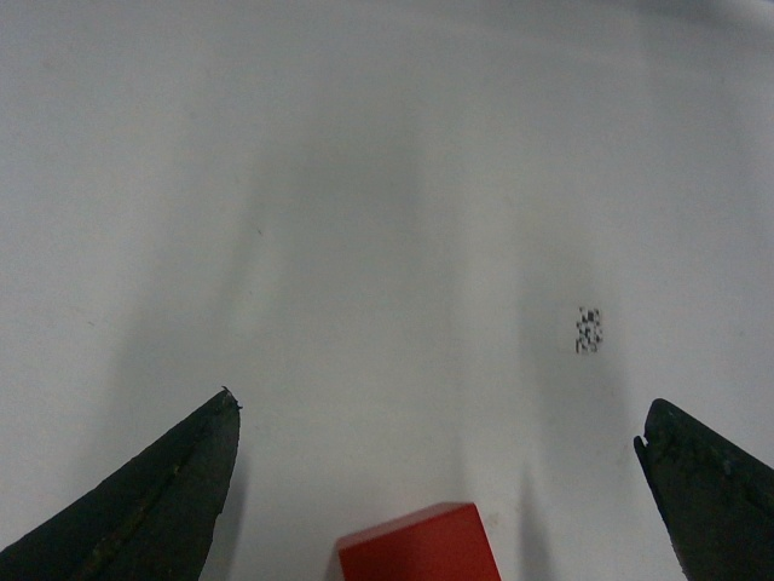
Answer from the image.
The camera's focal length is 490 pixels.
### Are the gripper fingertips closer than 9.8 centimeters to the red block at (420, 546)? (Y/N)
Y.

